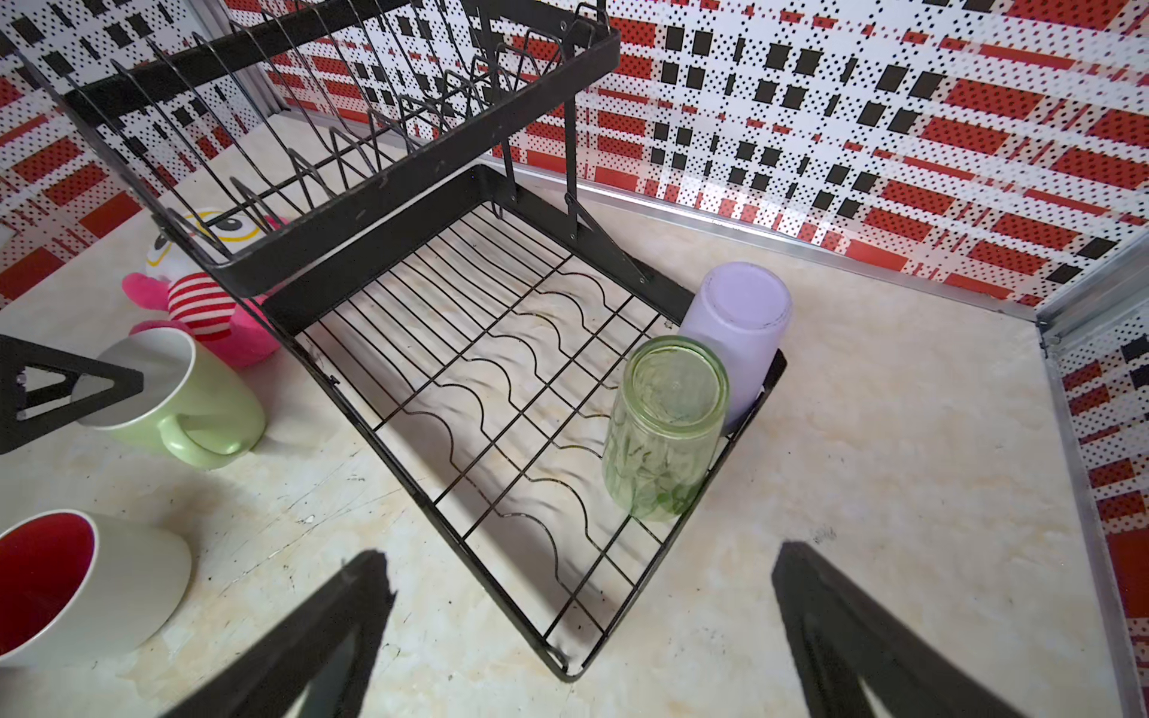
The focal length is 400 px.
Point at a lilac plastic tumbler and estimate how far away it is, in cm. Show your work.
Pixel: (739, 307)
Endpoints: (681, 324), (771, 361)
Apparent size = sqrt((771 - 681)**2 + (361 - 324)**2) = 97 px
Actual size ~ 6.7 cm
Distance from the camera = focal length * actual size / apparent size = 400 * 6.7 / 97 = 27.6 cm
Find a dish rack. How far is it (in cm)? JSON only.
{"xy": [456, 303], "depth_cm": 45.2}
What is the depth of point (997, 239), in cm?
45.1
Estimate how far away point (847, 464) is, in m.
0.376
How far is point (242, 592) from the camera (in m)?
0.320
